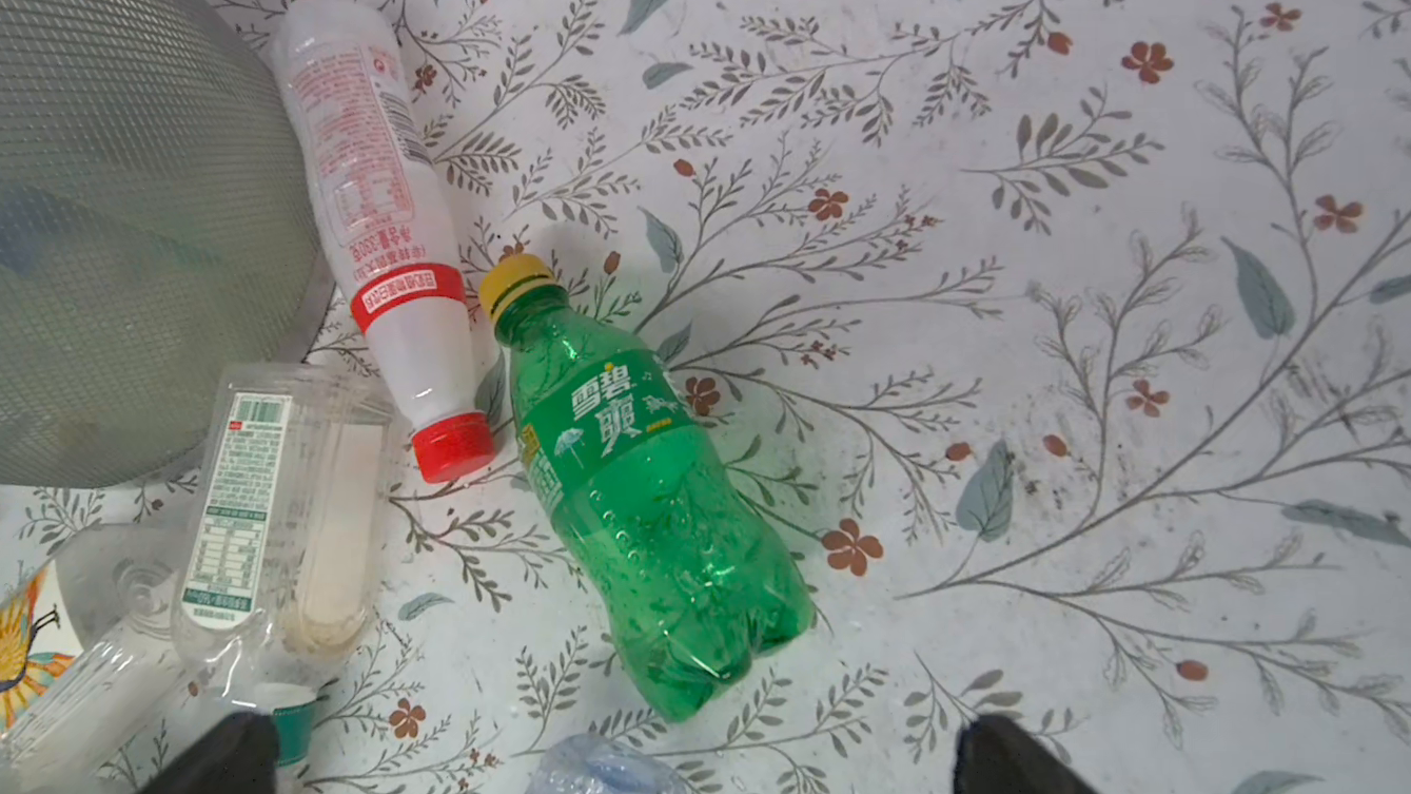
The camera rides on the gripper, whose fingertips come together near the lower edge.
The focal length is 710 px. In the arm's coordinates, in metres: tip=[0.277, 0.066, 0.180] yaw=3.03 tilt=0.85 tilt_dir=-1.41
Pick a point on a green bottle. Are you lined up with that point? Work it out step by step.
Green bottle: pixel (687, 565)
Going straight down, the gripper lands at: (735, 683)
Offset right in the picture ≈ -0.012 m
Offset up in the picture ≈ 0.031 m
Picture right, in the arm's axes = (cos(yaw), sin(yaw)) = (cos(3.03), sin(3.03)) = (-0.994, 0.111)
Picture up, in the arm's axes = (-sin(yaw), cos(yaw)) = (-0.111, -0.994)
Move = offset right × picture right + offset up × picture up = -0.012 × (-0.994, 0.111) + 0.031 × (-0.111, -0.994) = (0.008, -0.032) m
Target = tip + move = (0.277, 0.066) + (0.008, -0.032) = (0.285, 0.034) m
Length of the move = √(0.008² + (-0.032)²) = 0.033 m
Lined up (within 0.02 m)? 0.033 ≥ 0.02, so no
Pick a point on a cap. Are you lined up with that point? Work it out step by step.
Cap: pixel (455, 446)
Going straight down, the gripper lands at: (735, 683)
Offset right in the picture ≈ -0.106 m
Offset up in the picture ≈ 0.076 m
Picture right, in the arm's axes = (cos(yaw), sin(yaw)) = (cos(3.03), sin(3.03)) = (-0.994, 0.111)
Picture up, in the arm's axes = (-sin(yaw), cos(yaw)) = (-0.111, -0.994)
Move = offset right × picture right + offset up × picture up = -0.106 × (-0.994, 0.111) + 0.076 × (-0.111, -0.994) = (0.097, -0.087) m
Target = tip + move = (0.277, 0.066) + (0.097, -0.087) = (0.374, -0.021) m
Length of the move = √(0.097² + (-0.087)²) = 0.130 m
Lined up (within 0.02 m)? 0.130 ≥ 0.02, so no
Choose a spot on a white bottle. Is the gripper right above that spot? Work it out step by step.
White bottle: pixel (378, 192)
Going straight down, the gripper lands at: (735, 683)
Offset right in the picture ≈ -0.130 m
Offset up in the picture ≈ 0.168 m
Picture right, in the arm's axes = (cos(yaw), sin(yaw)) = (cos(3.03), sin(3.03)) = (-0.994, 0.111)
Picture up, in the arm's axes = (-sin(yaw), cos(yaw)) = (-0.111, -0.994)
Move = offset right × picture right + offset up × picture up = -0.130 × (-0.994, 0.111) + 0.168 × (-0.111, -0.994) = (0.111, -0.181) m
Target = tip + move = (0.277, 0.066) + (0.111, -0.181) = (0.388, -0.115) m
Length of the move = √(0.111² + (-0.181)²) = 0.212 m
Lined up (within 0.02 m)? 0.212 ≥ 0.02, so no
